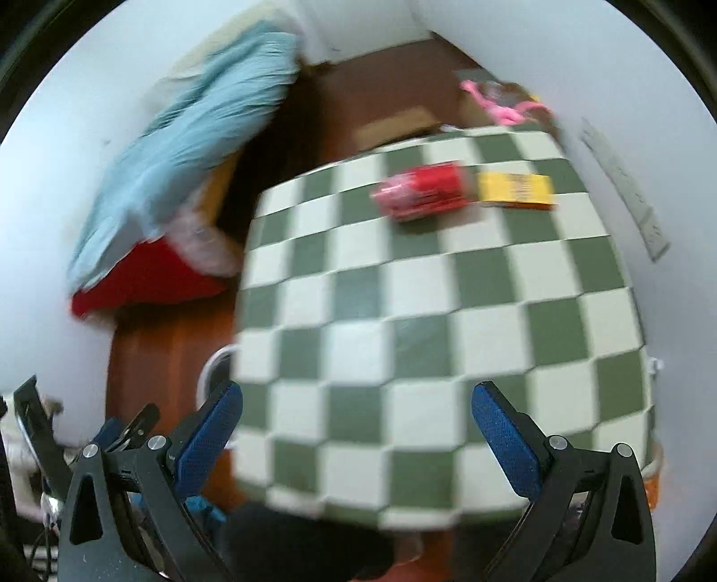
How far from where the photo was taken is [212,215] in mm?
794

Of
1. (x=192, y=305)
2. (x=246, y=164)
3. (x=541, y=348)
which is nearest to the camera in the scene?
(x=541, y=348)

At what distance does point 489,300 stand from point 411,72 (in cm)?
183.7

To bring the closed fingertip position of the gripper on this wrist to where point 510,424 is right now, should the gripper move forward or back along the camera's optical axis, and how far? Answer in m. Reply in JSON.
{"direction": "back", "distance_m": 0.053}

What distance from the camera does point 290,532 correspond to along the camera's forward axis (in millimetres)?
260

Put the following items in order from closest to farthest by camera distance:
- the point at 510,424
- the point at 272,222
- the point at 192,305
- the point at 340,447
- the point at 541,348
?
1. the point at 510,424
2. the point at 541,348
3. the point at 340,447
4. the point at 272,222
5. the point at 192,305

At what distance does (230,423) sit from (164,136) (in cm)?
169.4

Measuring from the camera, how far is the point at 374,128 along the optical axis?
834mm

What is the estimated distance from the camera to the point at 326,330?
1.180 feet

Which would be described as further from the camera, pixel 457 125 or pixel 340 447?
pixel 457 125

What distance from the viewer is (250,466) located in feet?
1.074

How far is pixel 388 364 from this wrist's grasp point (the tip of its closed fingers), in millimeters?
191

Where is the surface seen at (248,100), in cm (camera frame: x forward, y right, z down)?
(82.0, -43.4, -81.4)

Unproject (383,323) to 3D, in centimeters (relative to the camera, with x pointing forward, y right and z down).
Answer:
(33.4, 3.2, 2.4)

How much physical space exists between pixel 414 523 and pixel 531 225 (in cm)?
39.2

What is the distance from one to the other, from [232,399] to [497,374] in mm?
263

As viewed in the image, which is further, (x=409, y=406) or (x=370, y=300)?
(x=370, y=300)

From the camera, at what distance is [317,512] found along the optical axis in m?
0.274

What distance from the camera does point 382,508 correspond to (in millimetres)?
252

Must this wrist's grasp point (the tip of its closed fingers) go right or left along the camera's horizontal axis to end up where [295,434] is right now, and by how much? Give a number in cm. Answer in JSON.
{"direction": "left", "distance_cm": 8.1}

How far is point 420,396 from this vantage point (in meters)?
0.287

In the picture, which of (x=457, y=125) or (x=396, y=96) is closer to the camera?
(x=457, y=125)

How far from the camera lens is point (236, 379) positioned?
38.7cm

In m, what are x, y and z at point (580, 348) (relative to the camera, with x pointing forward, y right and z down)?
(0.232, 0.250, 0.050)

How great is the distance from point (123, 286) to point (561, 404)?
59.64 inches

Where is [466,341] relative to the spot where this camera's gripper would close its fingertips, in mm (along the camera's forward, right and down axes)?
(160, 121, 5)

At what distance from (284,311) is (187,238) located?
0.561 meters
